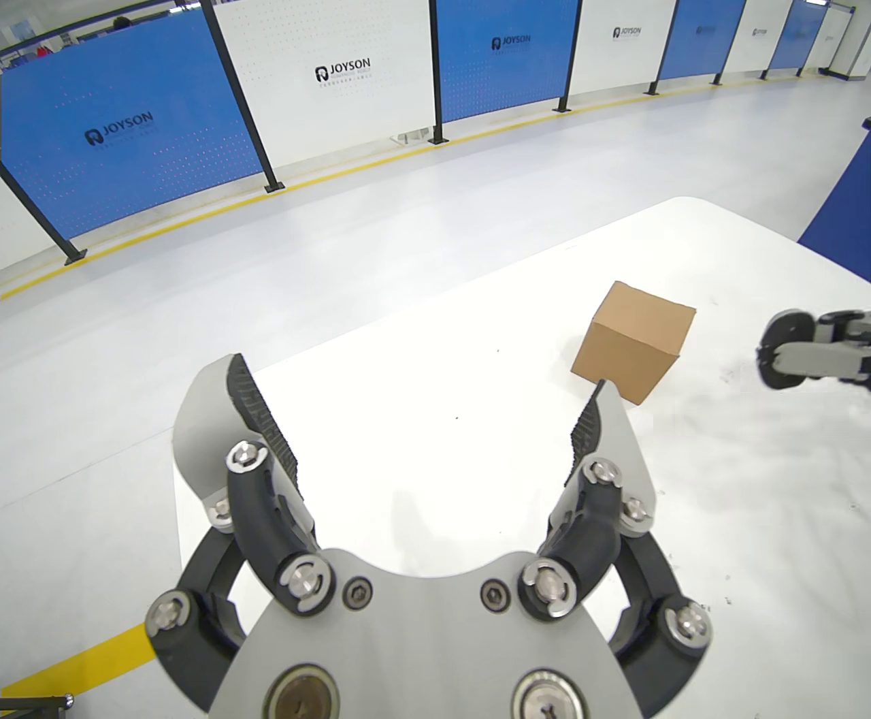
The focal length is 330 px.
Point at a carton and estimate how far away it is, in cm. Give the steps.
Pixel: (633, 350)
Opposite edges: (589, 324), (675, 361)
Size in pixels = √((675 − 589)² + (361 − 324)²) = 94 px
Physical size ≈ 8.3 cm
Distance = focal length × physical size ÷ size in pixels = 330 × 8.3 ÷ 94 = 29.1 cm
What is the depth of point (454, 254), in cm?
165.2
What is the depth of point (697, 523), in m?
0.27
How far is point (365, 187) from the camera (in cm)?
227.2
